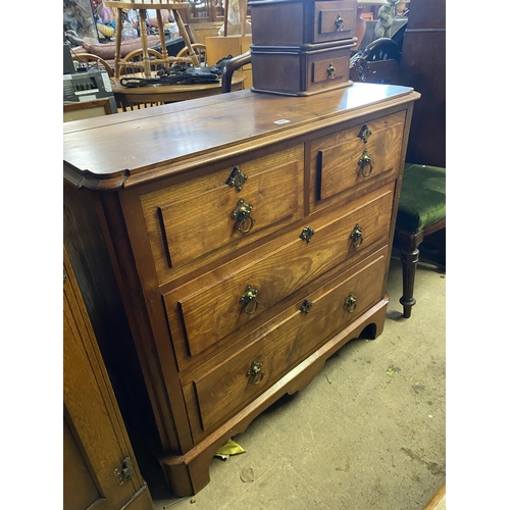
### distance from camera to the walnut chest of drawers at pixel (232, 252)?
1.47 m

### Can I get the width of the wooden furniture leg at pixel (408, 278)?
0.04 m

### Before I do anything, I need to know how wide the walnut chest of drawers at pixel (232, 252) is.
1.07 m

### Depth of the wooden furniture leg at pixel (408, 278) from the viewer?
2.16 m

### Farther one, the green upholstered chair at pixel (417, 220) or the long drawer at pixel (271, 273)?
The green upholstered chair

